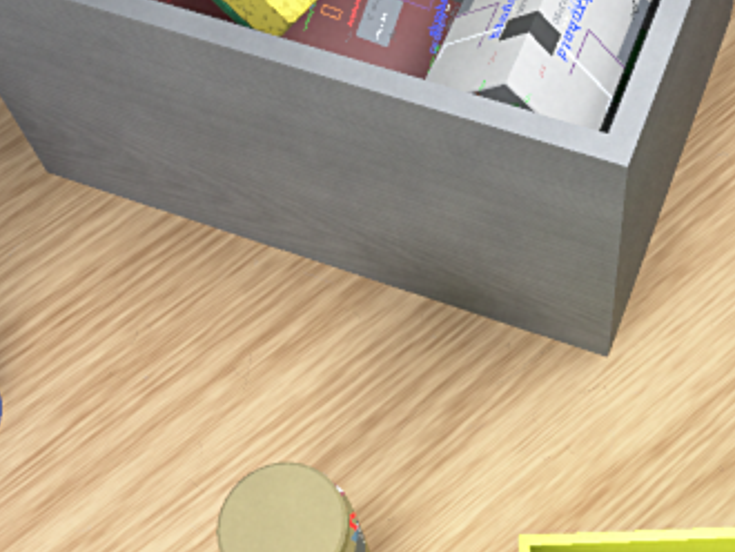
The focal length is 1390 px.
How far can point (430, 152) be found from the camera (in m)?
0.682

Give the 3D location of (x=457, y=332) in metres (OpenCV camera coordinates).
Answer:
(0.054, 0.034, 0.833)

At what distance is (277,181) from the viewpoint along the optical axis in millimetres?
785

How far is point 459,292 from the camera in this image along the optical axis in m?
0.818

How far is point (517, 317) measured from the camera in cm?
81.6

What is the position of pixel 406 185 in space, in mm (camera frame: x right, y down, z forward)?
(21, -47, 725)

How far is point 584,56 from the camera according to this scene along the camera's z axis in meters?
0.694

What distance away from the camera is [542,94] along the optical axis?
2.204ft

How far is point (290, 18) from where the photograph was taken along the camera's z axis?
0.726m

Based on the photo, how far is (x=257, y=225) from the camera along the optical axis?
0.853 m

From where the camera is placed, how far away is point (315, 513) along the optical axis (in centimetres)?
67.7
